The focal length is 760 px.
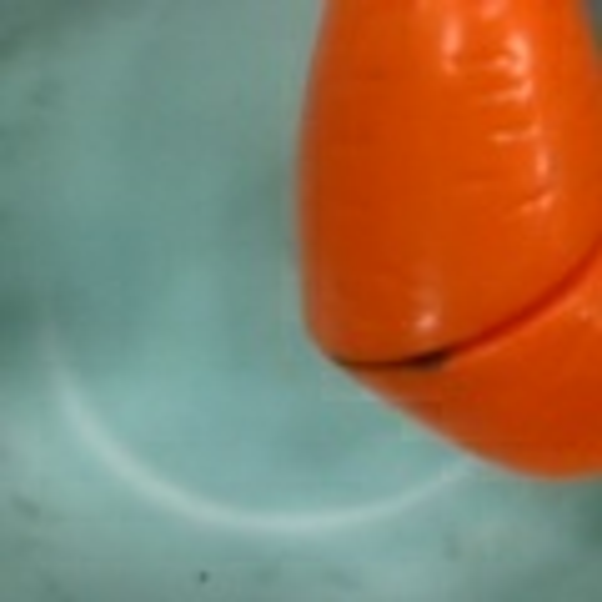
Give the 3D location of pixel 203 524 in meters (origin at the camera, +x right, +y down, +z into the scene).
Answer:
(-0.019, 0.031, 0.118)

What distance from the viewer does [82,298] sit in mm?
106

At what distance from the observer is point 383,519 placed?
0.418 feet

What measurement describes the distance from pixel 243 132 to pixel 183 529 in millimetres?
60

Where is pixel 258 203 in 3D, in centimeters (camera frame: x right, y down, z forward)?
(-0.9, -1.7, 10.6)

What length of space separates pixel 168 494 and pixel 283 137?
0.182ft

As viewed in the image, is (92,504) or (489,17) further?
(92,504)

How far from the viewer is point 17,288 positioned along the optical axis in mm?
103

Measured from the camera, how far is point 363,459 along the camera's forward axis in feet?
0.409

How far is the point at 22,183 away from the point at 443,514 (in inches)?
3.27

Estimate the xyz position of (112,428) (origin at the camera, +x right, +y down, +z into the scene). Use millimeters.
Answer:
(-31, 15, 111)

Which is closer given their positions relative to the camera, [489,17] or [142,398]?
[489,17]

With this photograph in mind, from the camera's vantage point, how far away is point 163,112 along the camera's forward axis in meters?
0.097

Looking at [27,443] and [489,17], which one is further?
[27,443]

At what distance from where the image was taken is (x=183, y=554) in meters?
0.118

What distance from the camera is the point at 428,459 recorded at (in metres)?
0.129

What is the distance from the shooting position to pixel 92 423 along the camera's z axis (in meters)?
0.110

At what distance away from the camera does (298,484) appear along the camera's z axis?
12.2cm

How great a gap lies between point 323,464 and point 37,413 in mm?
44

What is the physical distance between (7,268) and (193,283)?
0.080ft
